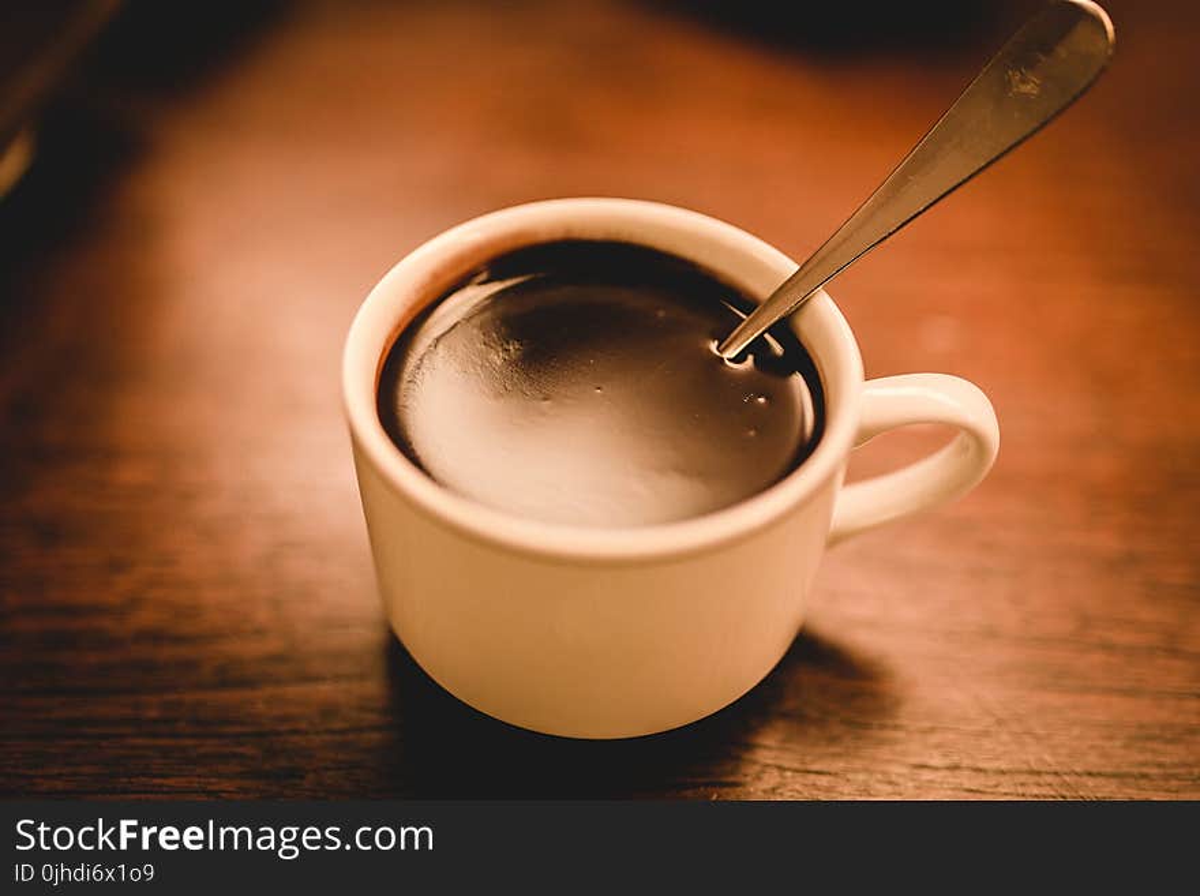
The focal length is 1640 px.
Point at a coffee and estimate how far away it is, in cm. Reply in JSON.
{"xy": [596, 387], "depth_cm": 26.4}
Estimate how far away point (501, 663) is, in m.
0.249
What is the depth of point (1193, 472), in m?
0.322
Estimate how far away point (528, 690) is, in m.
0.252
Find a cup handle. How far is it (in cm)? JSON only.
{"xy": [925, 471], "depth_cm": 27.2}
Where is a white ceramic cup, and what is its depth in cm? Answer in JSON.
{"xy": [632, 581], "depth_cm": 23.0}
